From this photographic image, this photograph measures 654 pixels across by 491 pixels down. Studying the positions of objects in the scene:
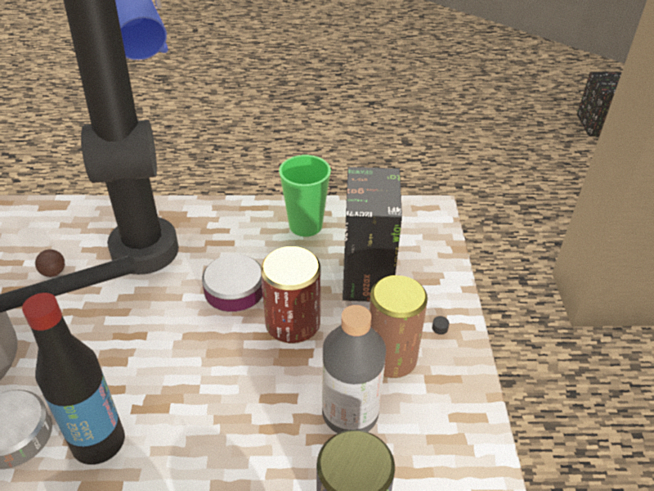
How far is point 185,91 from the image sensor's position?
3.022 m

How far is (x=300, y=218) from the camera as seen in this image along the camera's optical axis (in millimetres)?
973

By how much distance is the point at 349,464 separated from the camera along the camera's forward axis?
24.00 inches

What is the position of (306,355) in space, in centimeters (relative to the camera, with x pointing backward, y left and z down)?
(-83.8, 2.6, 14.1)

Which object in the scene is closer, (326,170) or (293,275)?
(293,275)

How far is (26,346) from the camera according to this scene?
2.768 feet

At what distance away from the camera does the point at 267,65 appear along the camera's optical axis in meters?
3.214

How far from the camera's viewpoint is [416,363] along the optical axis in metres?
0.820

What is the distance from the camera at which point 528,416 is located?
1.777m

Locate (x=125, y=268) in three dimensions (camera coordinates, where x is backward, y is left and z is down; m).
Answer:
(-0.783, 0.241, 0.028)

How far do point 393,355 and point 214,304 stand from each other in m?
0.259

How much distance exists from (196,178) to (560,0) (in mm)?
2094

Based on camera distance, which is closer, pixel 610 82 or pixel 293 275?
pixel 293 275

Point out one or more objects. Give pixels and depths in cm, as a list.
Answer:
- cup (305, 196): 93.8 cm
- can (291, 294): 78.2 cm

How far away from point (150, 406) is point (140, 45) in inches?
27.42

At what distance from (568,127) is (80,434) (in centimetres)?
261.4

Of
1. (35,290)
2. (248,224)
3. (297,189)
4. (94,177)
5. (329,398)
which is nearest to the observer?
(329,398)

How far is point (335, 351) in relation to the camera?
2.218 ft
